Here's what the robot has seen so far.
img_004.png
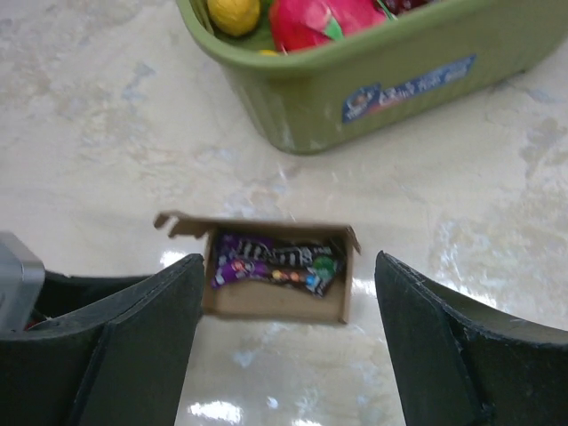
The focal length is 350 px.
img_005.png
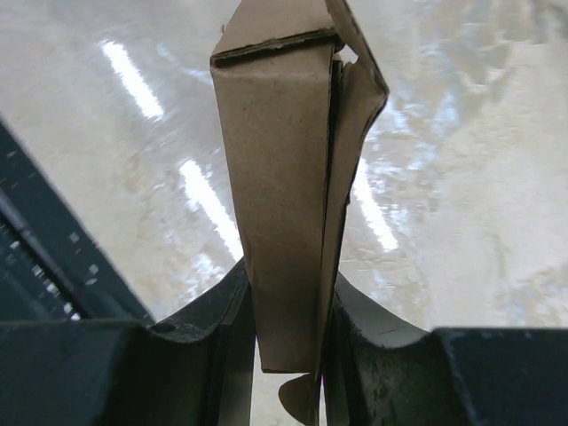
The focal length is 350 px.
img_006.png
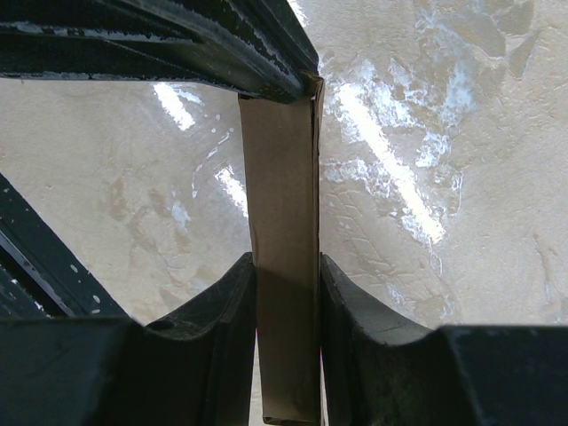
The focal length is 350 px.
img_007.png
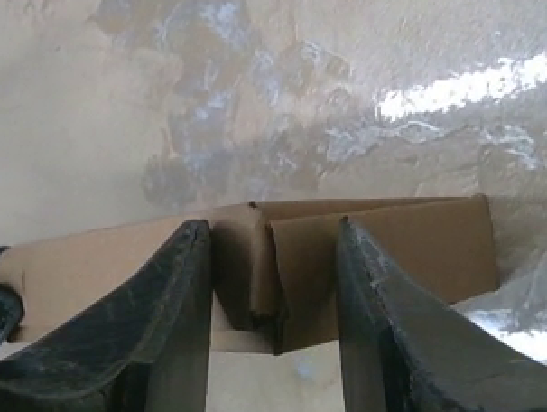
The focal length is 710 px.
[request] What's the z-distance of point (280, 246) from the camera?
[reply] 0.140 m
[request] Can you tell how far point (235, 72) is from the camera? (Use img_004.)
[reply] 0.243 m
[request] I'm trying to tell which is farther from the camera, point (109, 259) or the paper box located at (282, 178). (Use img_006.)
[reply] point (109, 259)
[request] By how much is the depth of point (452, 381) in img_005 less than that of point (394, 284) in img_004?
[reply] 0.090 m
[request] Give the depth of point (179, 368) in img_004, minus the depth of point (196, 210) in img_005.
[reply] -0.109 m
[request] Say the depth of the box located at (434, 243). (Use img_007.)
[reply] 0.174 m
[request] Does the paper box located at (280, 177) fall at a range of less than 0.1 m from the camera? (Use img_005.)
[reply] yes
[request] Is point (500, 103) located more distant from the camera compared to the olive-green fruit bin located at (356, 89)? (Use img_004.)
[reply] yes
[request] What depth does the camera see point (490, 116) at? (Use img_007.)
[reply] 0.189 m
